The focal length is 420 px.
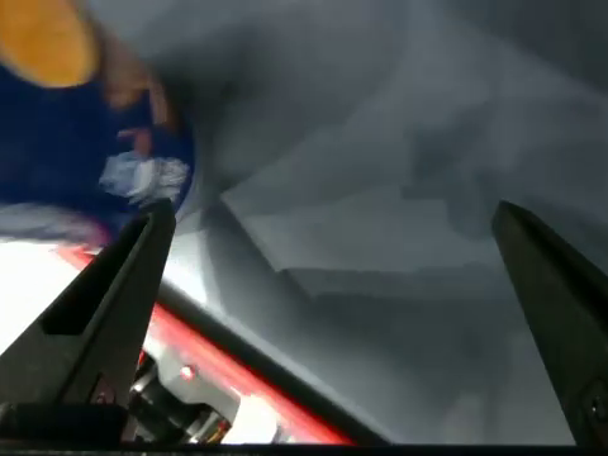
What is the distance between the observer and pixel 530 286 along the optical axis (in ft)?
0.338

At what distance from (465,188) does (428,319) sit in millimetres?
45

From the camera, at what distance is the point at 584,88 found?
135 mm

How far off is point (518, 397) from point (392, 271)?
0.056m

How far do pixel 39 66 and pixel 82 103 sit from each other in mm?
11

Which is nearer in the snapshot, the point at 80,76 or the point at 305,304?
the point at 80,76

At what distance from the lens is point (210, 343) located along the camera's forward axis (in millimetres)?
143

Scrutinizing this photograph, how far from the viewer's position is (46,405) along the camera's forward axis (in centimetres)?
6.2

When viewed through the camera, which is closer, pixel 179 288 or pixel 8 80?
pixel 8 80

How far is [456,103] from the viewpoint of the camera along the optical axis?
0.138 metres

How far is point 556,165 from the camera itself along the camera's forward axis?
0.442 feet

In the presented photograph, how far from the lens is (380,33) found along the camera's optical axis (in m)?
0.140

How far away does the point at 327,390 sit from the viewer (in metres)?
0.136

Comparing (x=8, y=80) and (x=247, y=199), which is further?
(x=247, y=199)

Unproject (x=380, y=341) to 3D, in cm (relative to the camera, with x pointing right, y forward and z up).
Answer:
(2.5, 13.5, -3.7)

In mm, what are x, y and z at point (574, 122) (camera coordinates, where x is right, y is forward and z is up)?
(89, 135, 35)

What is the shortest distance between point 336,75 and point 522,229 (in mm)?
78

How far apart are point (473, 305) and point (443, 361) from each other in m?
0.020

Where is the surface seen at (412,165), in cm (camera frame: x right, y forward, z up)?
(3.6, 13.8, 2.1)

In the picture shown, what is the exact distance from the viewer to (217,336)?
0.142 metres
